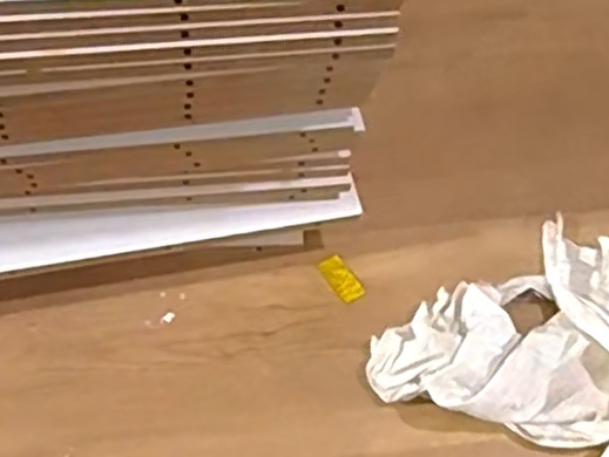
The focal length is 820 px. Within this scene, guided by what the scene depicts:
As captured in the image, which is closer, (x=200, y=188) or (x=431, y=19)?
(x=200, y=188)

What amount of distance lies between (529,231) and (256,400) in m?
0.301

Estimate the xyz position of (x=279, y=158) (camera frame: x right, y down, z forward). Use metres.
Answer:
(-0.020, -0.057, 0.666)

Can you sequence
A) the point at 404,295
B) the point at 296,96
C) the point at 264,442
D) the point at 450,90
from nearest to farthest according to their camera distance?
the point at 296,96 → the point at 264,442 → the point at 404,295 → the point at 450,90

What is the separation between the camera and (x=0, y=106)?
0.536 m

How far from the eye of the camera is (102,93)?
54.1 centimetres

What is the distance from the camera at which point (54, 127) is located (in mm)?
570

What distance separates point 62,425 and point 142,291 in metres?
0.132

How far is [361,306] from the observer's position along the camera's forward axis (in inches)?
28.31

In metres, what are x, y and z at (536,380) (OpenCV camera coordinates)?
(0.182, 0.119, 0.652)

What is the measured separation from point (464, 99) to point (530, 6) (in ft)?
0.556

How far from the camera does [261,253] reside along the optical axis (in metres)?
0.733

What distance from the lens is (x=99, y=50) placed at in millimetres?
505

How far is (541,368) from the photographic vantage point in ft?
2.152

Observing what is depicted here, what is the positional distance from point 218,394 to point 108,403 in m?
0.090

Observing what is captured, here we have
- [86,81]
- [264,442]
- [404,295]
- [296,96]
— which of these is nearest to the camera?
[86,81]

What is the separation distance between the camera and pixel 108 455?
63.7 centimetres

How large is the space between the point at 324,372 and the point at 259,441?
80mm

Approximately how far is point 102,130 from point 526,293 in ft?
1.256

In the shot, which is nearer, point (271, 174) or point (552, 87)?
point (271, 174)

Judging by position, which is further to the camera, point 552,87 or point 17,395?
point 552,87

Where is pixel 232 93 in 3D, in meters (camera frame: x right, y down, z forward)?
(-0.050, -0.094, 0.569)

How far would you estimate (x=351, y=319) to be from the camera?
28.06 inches
